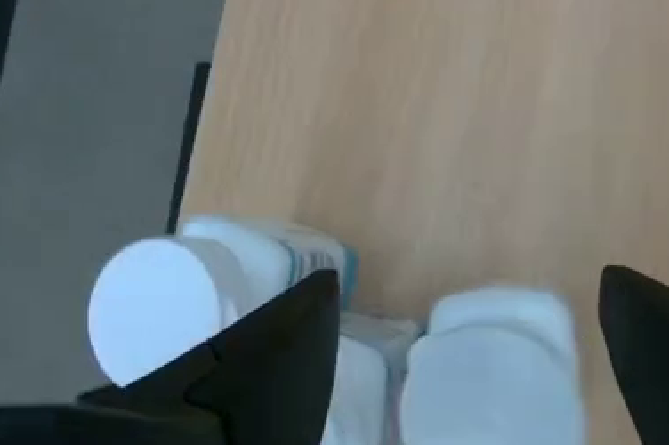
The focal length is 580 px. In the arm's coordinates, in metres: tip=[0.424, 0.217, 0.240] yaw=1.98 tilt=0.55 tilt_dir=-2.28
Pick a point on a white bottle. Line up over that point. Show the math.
White bottle: pixel (491, 410)
Where the gripper would land: (493, 290)
Error right in the picture ≈ 0.001 m
Error up in the picture ≈ -0.025 m
Picture right, in the arm's axes = (cos(yaw), sin(yaw)) = (cos(1.98), sin(1.98)) = (-0.398, 0.917)
Picture up, in the arm's axes = (-sin(yaw), cos(yaw)) = (-0.917, -0.398)
Move = error right * picture right + error up * picture up = 0.001 * (-0.398, 0.917) + (-0.025) * (-0.917, -0.398) = (0.023, 0.011) m
Target = tip + move = (0.424, 0.217) + (0.023, 0.011) = (0.447, 0.228) m
Distance to move = sqrt(0.023^2 + 0.011^2) = 0.025 m
Lined up before the move (within 0.02 m)? 0.025 >= 0.02, so no
